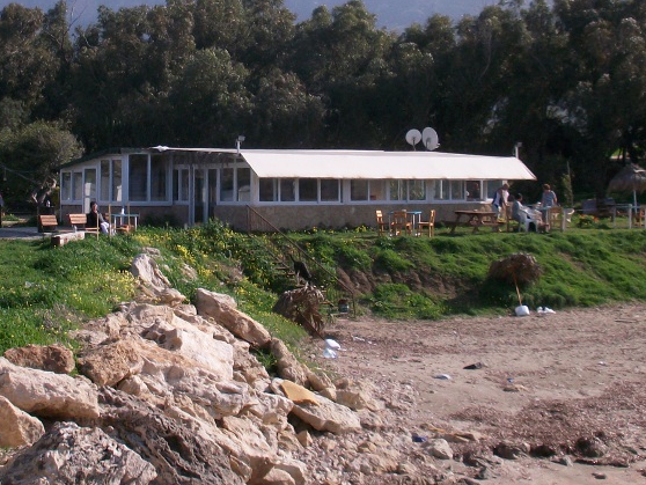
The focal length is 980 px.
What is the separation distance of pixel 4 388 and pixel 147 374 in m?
3.08

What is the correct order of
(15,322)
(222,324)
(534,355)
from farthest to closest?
(534,355) > (222,324) > (15,322)

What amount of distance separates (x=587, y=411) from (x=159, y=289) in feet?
26.0

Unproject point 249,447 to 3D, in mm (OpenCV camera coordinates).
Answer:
(-788, 2173, 10583)

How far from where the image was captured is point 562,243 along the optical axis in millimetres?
29488

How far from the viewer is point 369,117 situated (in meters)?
50.4

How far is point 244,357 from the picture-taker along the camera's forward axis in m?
14.8

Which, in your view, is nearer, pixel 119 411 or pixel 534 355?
pixel 119 411

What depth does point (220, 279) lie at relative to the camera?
77.3 ft

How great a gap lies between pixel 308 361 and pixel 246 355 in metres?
3.02

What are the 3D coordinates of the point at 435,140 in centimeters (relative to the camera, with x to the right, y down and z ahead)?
(457, -414, 3987)

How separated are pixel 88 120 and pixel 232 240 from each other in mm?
28111

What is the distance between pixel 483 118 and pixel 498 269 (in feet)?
80.9

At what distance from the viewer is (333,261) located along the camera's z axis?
1033 inches

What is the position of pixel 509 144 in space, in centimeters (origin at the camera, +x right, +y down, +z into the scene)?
(917, -485, 4847)

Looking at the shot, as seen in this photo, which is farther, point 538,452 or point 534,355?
point 534,355

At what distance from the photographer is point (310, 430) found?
44.0 feet

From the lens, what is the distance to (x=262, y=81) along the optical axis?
160 ft

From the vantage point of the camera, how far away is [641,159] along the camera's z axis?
50.6 metres

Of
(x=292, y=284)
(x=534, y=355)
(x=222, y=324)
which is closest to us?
(x=222, y=324)

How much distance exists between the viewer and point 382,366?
61.1 ft

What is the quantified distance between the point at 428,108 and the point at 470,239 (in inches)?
864
